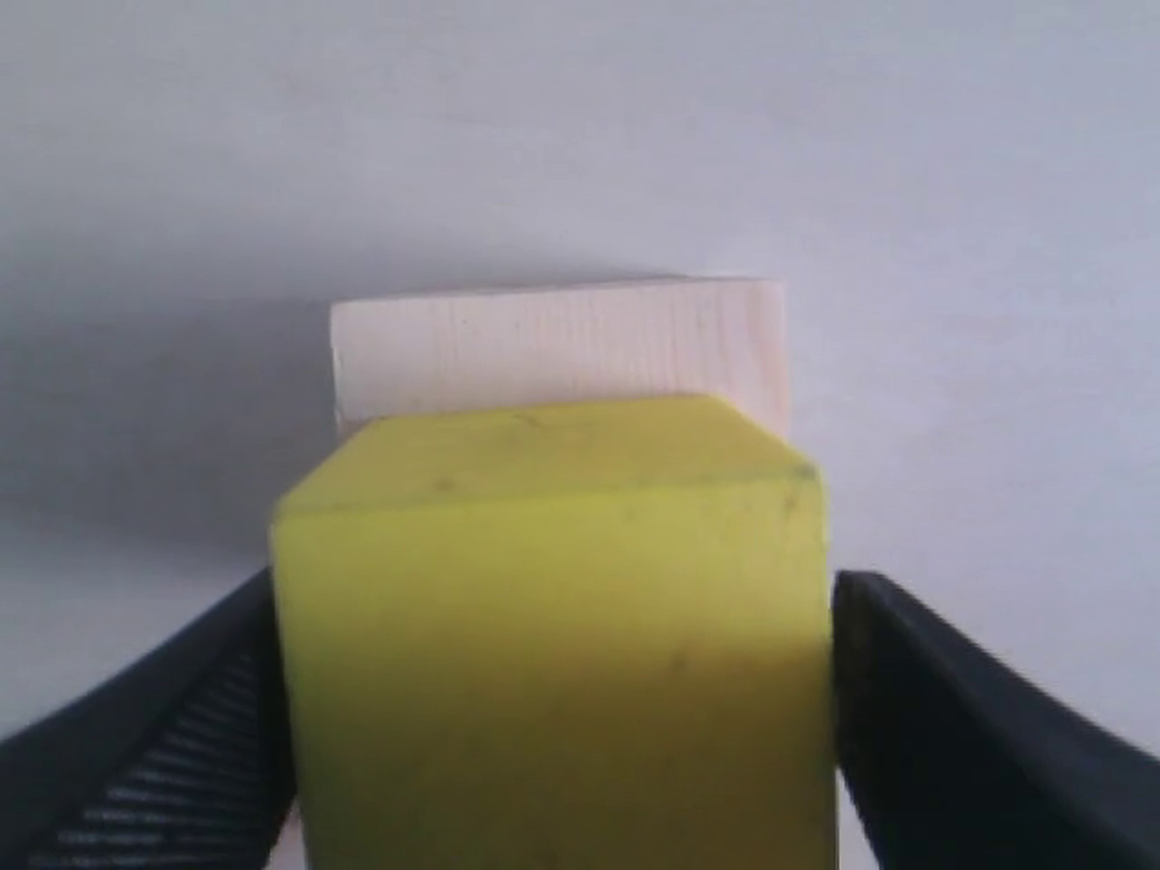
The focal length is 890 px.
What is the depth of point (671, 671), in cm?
9.9
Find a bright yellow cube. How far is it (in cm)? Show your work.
Position in the image: (553, 615)
Edge pixels: (286, 646), (829, 631)
Span in the image = √((829 − 286)² + (646 − 631)²) = 543 px
Actual span ≈ 5.9 cm
Depth = focal length × actual span / span in the image = 890 × 5.9 / 543 = 9.7 cm
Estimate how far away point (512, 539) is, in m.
0.10
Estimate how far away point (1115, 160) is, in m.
0.23
